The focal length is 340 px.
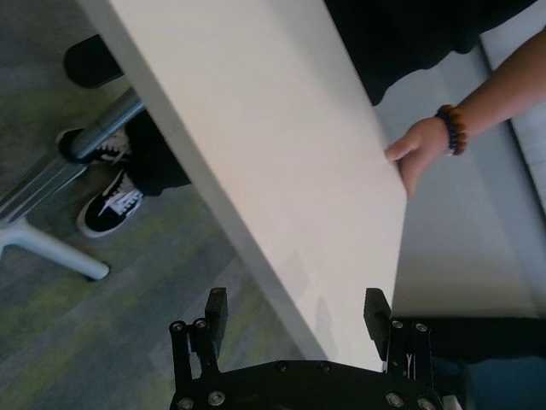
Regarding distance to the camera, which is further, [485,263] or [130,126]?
[485,263]

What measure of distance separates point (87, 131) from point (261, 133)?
34.4 cm

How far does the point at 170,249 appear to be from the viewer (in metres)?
1.08

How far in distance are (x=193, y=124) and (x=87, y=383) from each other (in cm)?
86.0

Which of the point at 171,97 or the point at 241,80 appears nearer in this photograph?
the point at 171,97

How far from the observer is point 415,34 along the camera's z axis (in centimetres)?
56.2

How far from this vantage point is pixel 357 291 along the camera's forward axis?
0.825ft

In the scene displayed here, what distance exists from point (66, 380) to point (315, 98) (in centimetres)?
82.7

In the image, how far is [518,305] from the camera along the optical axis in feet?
4.55

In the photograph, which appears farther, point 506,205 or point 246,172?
point 506,205

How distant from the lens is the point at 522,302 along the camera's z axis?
1374 millimetres

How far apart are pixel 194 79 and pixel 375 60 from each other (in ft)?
1.73

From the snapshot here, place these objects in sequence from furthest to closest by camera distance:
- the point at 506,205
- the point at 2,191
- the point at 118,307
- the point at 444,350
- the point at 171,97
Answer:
the point at 444,350, the point at 506,205, the point at 118,307, the point at 2,191, the point at 171,97

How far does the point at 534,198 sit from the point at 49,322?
5.057 feet

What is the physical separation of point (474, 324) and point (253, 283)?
0.95 meters

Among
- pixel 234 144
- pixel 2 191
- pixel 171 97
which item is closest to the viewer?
pixel 171 97

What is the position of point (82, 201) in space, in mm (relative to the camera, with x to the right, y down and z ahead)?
(-515, -16, 903)

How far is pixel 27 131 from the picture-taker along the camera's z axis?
845 millimetres

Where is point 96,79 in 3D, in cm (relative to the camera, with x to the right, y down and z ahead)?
(-13.3, -9.6, 25.2)

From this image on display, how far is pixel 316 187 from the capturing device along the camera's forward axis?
0.25 metres

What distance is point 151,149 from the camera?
0.87m

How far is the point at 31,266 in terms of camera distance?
2.508ft

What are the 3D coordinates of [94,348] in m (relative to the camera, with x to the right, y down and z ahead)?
(-0.436, 0.346, 0.813)
